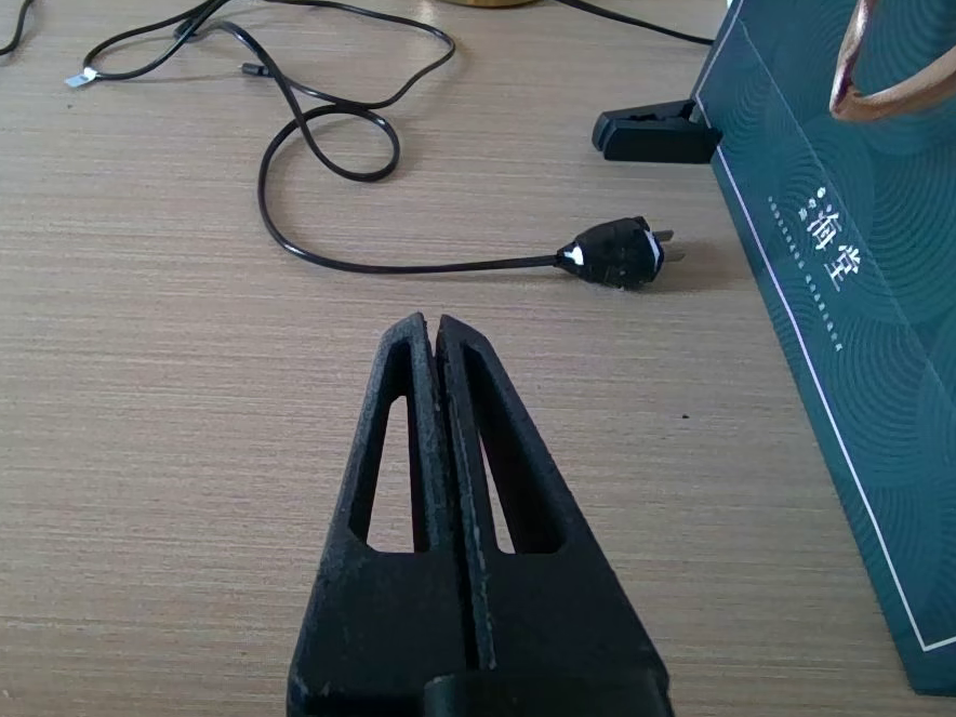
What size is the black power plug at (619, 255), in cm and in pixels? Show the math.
Real size: about 5.2 cm
Edges: (565, 270), (661, 244)
Size in the image = sqrt((661 - 565)^2 + (270 - 244)^2) = 99 px
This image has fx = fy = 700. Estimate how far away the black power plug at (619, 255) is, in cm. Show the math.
Distance from the camera = focal length * real size / size in the image = 700 * 5.2 / 99 = 36.8 cm
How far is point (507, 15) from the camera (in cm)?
49.8
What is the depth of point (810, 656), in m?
0.25
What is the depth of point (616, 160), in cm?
41.0
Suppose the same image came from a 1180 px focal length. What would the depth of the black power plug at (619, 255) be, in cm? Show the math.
Distance from the camera = focal length * real size / size in the image = 1180 * 5.2 / 99 = 62.0 cm
